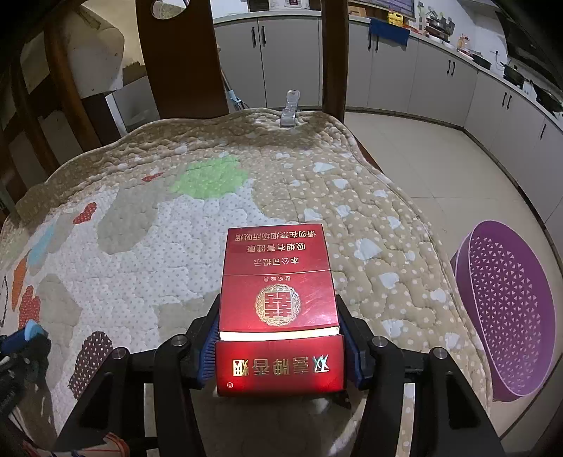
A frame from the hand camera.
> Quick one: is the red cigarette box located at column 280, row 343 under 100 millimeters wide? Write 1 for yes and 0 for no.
1
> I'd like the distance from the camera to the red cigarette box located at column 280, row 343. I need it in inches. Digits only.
3.3
